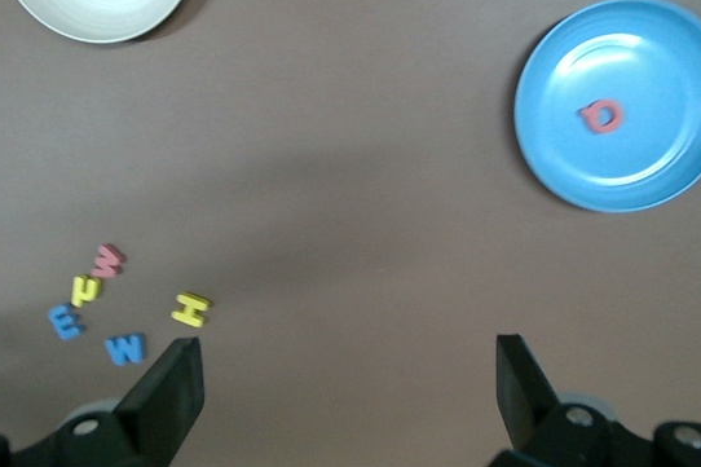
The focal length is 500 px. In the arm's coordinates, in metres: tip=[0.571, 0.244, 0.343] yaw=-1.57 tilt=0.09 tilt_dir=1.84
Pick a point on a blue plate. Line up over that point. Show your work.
Blue plate: pixel (626, 100)
Spot straight below the gripper: (398, 172)
Offset right in the picture ~ 0.218 m
Offset up in the picture ~ 0.072 m
Picture right, in the arm's axes = (cos(yaw), sin(yaw)) = (cos(-1.57), sin(-1.57)) = (0.001, -1.000)
Picture up, in the arm's axes = (-sin(yaw), cos(yaw)) = (1.000, 0.001)
Move = offset right * picture right + offset up * picture up = 0.218 * (0.001, -1.000) + 0.072 * (1.000, 0.001) = (0.072, -0.218) m
Goal = tip + move = (0.571, 0.244) + (0.072, -0.218) = (0.643, 0.026) m
Distance to move = sqrt(0.072**2 + (-0.218)**2) = 0.230 m
Lined up to begin with (within 0.02 m)? 0.230 >= 0.02, so no
